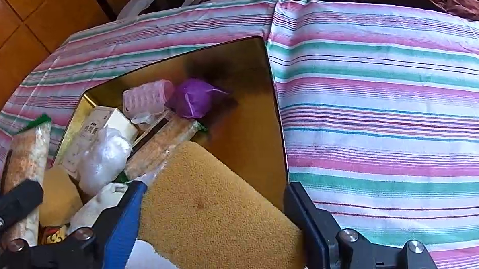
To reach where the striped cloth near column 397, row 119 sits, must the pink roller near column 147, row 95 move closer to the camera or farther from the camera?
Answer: closer
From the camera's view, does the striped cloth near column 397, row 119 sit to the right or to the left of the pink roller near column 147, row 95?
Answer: right
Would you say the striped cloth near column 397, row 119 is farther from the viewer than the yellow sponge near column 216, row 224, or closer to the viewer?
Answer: farther
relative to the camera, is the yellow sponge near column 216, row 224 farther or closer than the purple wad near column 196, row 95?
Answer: closer
